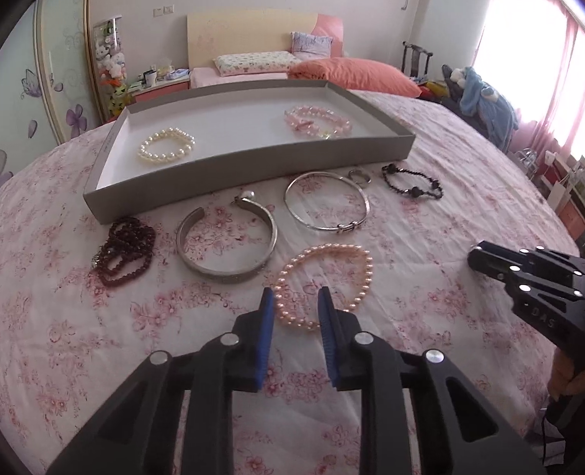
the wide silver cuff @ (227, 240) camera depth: 15.4 centimetres
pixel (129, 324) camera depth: 10.9 centimetres
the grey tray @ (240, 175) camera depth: 17.8 centimetres
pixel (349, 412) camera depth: 9.4 centimetres
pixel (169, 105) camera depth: 26.3 centimetres
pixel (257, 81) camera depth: 29.5 centimetres
